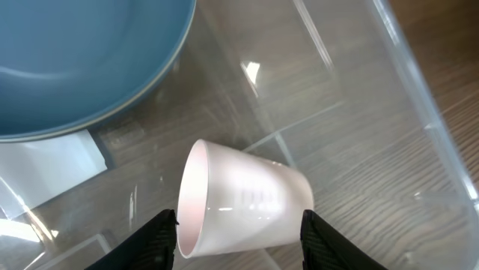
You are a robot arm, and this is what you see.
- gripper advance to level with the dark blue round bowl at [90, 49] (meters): 0.111
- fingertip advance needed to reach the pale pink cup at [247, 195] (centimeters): 3.8
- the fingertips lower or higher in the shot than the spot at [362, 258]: higher
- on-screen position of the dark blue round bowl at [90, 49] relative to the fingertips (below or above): above
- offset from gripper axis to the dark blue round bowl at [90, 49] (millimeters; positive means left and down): [107, -52]
